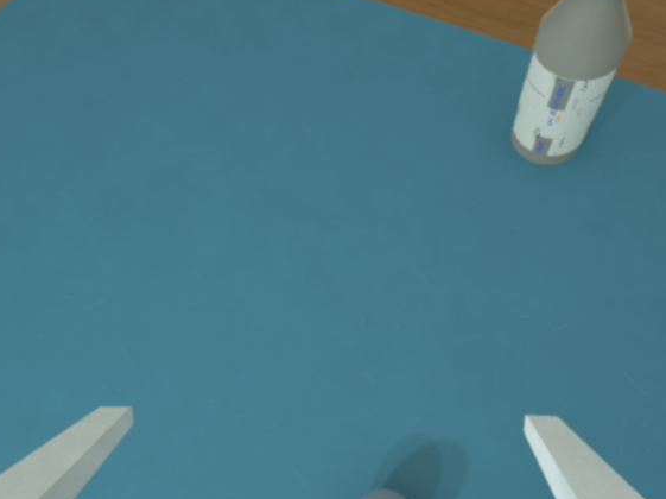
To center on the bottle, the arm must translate right.
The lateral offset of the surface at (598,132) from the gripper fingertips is 23 cm to the right.
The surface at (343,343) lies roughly 29 cm from the fingertips.
